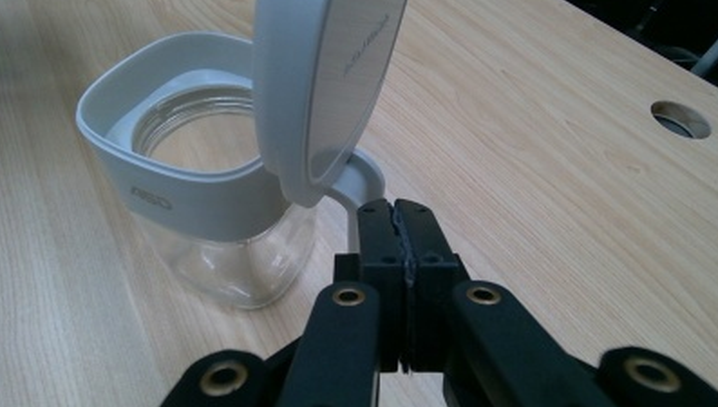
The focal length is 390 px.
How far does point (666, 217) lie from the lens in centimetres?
27.2

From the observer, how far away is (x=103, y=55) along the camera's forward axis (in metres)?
0.32

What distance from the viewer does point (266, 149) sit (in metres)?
0.10

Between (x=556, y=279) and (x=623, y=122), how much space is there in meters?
0.18

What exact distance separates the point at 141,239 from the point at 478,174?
0.718ft

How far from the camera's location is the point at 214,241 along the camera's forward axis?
14.8 centimetres

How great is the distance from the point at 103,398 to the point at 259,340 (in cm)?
7.0

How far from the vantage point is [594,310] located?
0.22 meters

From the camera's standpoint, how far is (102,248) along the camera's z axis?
21.6cm

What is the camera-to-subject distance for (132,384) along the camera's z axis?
0.18 m

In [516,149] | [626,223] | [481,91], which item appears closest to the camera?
[626,223]

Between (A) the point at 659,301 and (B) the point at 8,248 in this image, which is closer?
(B) the point at 8,248

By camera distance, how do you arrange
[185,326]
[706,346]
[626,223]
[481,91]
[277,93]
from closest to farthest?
[277,93], [185,326], [706,346], [626,223], [481,91]

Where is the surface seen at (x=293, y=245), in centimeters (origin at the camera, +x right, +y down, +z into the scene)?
(-3.7, 2.4, 22.5)

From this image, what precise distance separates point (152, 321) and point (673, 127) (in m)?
0.43

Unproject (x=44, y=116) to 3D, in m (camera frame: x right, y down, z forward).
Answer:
(-0.219, -0.060, 0.271)

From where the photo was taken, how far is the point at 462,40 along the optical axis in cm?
38.7

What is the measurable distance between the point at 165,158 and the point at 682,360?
1.072ft

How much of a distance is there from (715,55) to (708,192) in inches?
53.82

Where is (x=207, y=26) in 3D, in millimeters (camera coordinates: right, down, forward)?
(-139, -163, 359)

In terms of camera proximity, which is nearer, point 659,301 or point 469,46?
point 659,301

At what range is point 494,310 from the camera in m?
0.07
